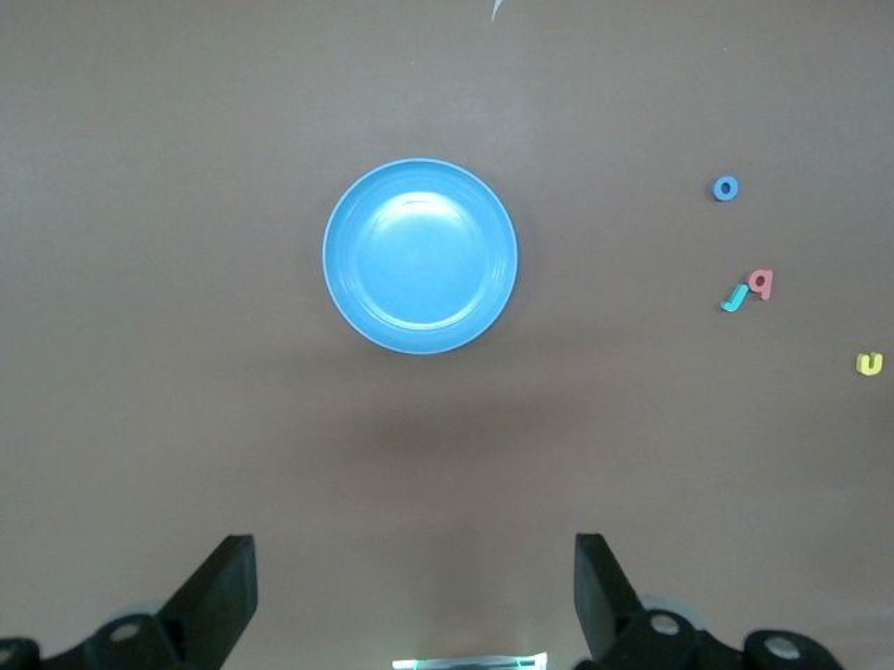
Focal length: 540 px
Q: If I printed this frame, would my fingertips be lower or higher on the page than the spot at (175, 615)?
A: In the frame, the fingertips appear higher than the spot at (175, 615).
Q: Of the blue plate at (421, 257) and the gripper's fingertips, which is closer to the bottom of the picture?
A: The gripper's fingertips are nearer the bottom of the picture than the blue plate at (421, 257).
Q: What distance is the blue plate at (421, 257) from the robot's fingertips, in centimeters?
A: Something like 42.9 centimeters.
